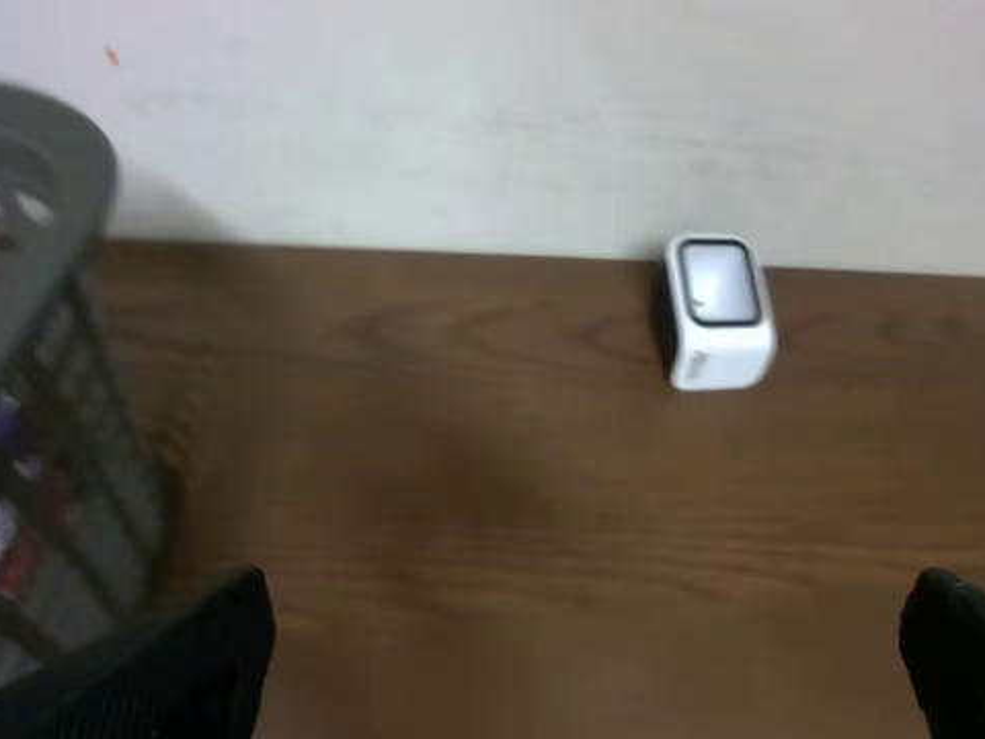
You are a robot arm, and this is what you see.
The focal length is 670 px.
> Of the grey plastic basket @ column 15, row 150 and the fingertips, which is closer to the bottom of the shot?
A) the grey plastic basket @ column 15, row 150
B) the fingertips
B
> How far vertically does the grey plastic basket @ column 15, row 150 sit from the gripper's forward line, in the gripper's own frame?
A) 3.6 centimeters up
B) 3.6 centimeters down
A
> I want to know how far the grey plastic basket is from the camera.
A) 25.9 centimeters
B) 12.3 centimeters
A
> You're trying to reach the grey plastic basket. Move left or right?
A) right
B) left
B
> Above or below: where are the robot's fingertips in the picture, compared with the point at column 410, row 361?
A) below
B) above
A
